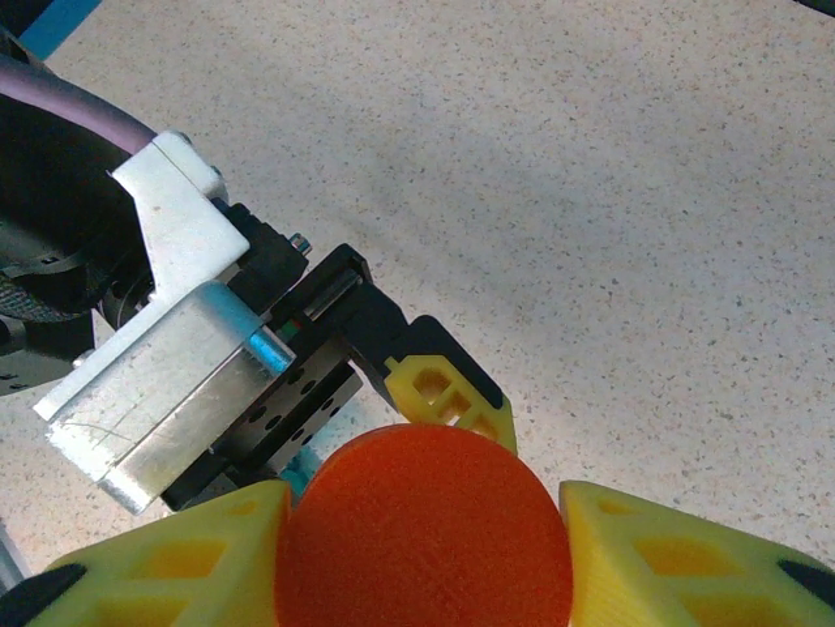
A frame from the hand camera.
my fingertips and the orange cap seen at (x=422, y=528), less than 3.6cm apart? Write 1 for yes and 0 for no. 1
